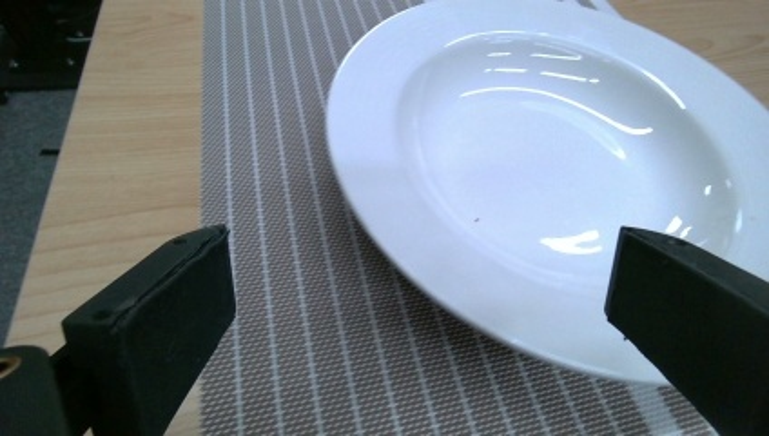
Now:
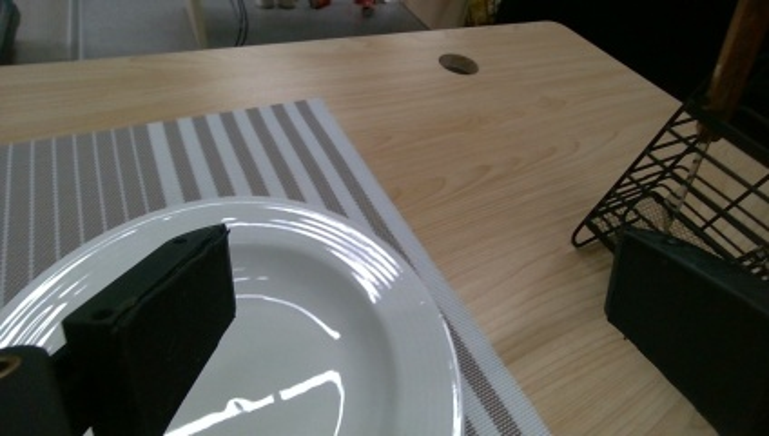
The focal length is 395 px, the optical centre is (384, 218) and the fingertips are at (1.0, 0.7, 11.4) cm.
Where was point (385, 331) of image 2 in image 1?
[708, 136]
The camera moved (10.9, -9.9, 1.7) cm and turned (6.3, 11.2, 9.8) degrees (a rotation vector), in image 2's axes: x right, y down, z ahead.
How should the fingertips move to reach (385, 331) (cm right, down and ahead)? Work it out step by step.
In image 1: (708, 136)
Lens distortion: small
Without the rotation = (708, 136) rotated by (-6.3, -11.2, -9.8) degrees = (579, 147)
Disparity in x = 579 - 385 = 194 px
Pixels from centre = 579 - 384 = 195 px
Depth = (focal length * move right - pixels from centre * move ahead) / disparity = (395 * 10.9 - 195 * 1.7) / 194 = (4305.5 - 331.5) / 194 = 3974 / 194 = 20.5 cm
Right of the camera = (x - centre x) * depth / focal length = (385 - 384) * 20.5 / 395 = 0.1 cm
Down from the camera = (y - centre y) * depth / focal length = (331 - 218) * 20.5 / 395 = 5.9 cm
From the fingertips = (right, down, depth) - fingertips = (0.1, 5.9, 20.5) - (1.0, 0.7, 11.4) = (-0.9, 5.2, 9.1) cm
Is that point where the fingertips would close? no
